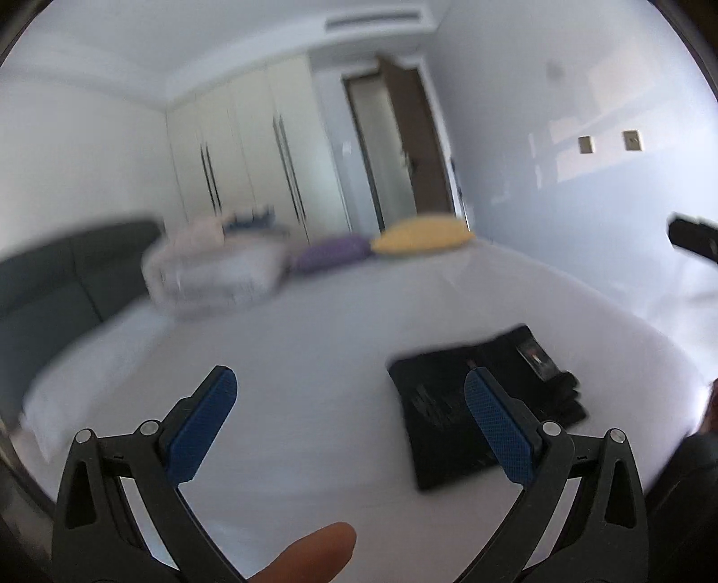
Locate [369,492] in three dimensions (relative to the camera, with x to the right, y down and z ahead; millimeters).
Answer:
(21, 273, 317)

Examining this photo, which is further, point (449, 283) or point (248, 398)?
point (449, 283)

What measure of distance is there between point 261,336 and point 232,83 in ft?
11.707

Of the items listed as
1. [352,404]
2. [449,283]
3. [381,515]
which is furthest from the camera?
[449,283]

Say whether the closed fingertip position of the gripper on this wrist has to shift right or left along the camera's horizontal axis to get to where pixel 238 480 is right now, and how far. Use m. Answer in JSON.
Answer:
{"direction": "left", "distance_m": 0.198}

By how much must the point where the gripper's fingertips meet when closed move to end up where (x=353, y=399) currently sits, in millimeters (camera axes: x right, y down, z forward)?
(-3, 169, 392)

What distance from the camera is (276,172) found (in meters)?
3.105

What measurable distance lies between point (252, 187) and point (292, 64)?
5.786 feet

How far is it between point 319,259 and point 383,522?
48.35 inches

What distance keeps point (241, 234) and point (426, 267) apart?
86.1 cm

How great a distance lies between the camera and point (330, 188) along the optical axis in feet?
10.698

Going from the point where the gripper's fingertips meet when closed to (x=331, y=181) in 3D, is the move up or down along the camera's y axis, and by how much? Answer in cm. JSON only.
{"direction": "up", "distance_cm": 144.7}

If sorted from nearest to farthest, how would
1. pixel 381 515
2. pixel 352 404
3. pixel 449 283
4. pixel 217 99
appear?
pixel 381 515 < pixel 352 404 < pixel 449 283 < pixel 217 99

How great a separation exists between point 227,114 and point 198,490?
12.541ft

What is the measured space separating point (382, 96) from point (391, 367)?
383.4 cm

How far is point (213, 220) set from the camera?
1.160 meters

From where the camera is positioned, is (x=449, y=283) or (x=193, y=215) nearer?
(x=449, y=283)

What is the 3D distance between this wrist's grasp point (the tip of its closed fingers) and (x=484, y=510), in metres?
0.300

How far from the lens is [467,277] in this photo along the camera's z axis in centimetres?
91.0

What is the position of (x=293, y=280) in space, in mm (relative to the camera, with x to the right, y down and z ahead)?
(-327, -85, 1467)

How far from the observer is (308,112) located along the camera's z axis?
2886 millimetres

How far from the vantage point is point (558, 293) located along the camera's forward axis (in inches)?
24.59

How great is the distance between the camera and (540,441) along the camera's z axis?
6.2cm

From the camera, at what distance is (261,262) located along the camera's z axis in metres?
1.223

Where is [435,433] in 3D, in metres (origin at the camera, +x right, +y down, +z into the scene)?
(0.121, 0.207, 0.370)

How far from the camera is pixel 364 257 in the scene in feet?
4.641

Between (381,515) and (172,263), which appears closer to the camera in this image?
(381,515)
